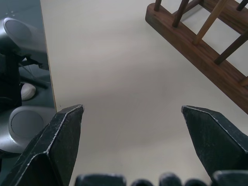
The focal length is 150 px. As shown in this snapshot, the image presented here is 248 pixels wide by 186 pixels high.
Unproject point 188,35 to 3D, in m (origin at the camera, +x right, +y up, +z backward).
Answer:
(0.095, 0.082, -0.217)

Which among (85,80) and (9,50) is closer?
(85,80)

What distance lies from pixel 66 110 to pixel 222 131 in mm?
77

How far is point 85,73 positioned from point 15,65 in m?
0.280

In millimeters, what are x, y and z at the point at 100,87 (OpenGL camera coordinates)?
(-28, 7, -195)

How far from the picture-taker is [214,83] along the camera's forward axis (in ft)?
0.665

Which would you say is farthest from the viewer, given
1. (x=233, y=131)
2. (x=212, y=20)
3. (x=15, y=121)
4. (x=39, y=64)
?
(x=39, y=64)

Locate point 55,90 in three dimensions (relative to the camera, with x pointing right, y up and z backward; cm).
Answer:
(-8.4, 0.3, -19.2)

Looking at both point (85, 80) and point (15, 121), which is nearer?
point (85, 80)

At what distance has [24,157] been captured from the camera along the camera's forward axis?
2.16 inches

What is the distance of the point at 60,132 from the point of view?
0.064m

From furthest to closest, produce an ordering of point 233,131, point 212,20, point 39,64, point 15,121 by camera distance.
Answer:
point 39,64
point 15,121
point 212,20
point 233,131

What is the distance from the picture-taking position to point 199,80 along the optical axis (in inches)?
8.10

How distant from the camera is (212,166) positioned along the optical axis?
0.234 feet

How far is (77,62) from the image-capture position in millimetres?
207

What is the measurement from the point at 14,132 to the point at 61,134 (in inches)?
12.30

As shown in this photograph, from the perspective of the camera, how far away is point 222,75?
7.49 inches

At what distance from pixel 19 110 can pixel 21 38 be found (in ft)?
0.585

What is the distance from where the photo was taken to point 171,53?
22.2 centimetres

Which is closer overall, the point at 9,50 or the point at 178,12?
the point at 178,12

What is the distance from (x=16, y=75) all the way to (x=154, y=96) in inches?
13.81

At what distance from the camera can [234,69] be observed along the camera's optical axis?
0.627 ft

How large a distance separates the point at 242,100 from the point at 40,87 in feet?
3.550
